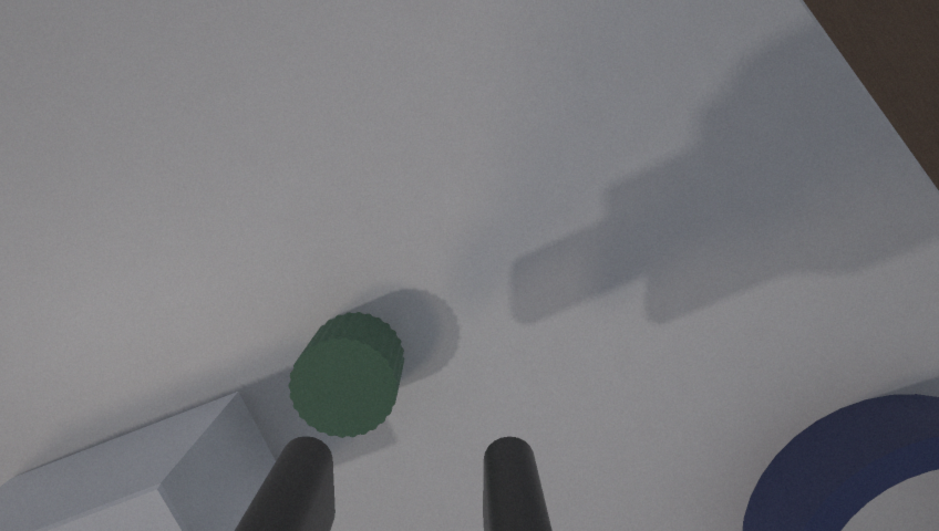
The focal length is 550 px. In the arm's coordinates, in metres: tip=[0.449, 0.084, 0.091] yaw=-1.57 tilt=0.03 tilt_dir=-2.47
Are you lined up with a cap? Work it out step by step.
Cap: pixel (348, 375)
Where the gripper would land: (424, 357)
Gap right in the picture ≈ -0.020 m
Gap up in the picture ≈ 0.005 m, after correcting for the viewing angle (in raw pixels, the point is below the landing spot)
Picture right, in the arm's axes = (cos(yaw), sin(yaw)) = (cos(-1.57), sin(-1.57)) = (0.001, -1.000)
Picture up, in the arm's axes = (-sin(yaw), cos(yaw)) = (1.000, 0.001)
Move = gap right * picture right + gap up * picture up = -0.020 * (0.001, -1.000) + 0.005 * (1.000, 0.001) = (0.005, 0.020) m
Goal = tip + move = (0.449, 0.084) + (0.005, 0.020) = (0.454, 0.104) m
Distance to move = sqrt(0.005^2 + 0.020^2) = 0.021 m
Lined up (within 0.02 m)? 0.021 >= 0.02, so no
